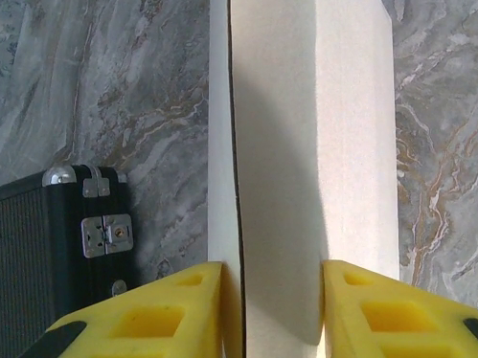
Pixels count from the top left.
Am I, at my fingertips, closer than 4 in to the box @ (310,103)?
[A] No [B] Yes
[B]
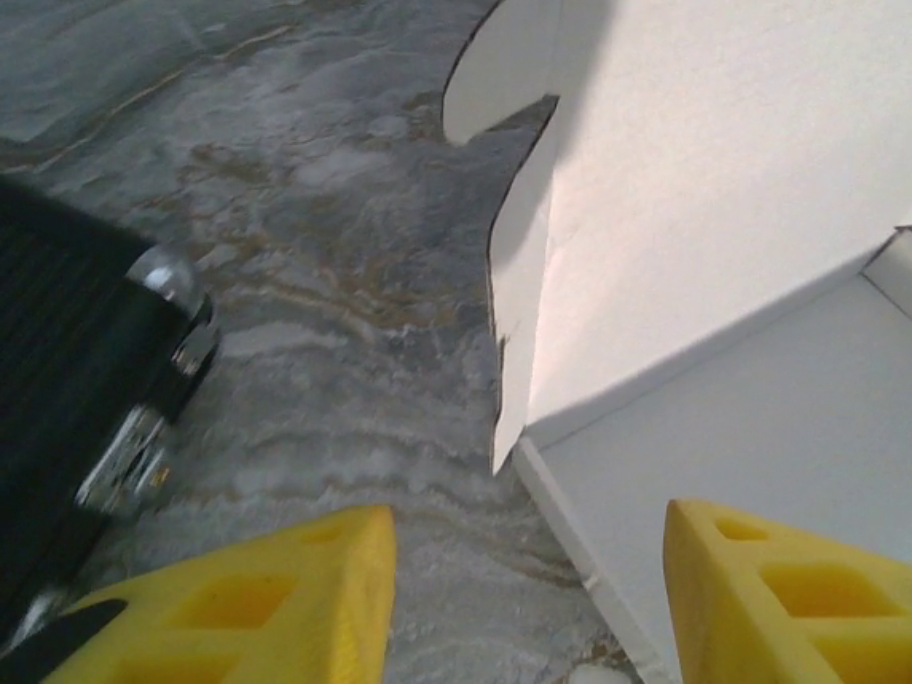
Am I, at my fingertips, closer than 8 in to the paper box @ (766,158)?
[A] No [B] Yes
[B]
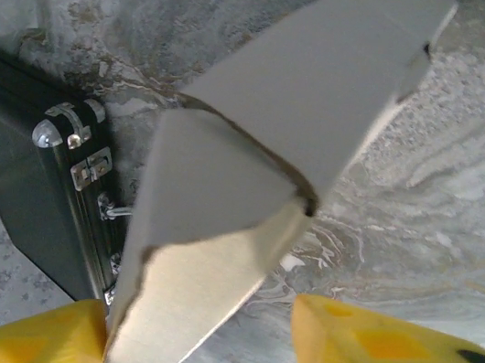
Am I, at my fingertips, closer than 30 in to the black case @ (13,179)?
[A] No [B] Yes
[B]
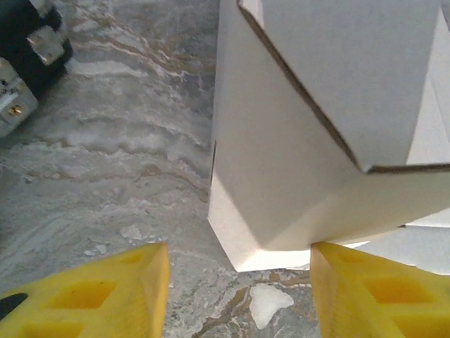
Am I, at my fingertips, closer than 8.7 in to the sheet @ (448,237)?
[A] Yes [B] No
[A]
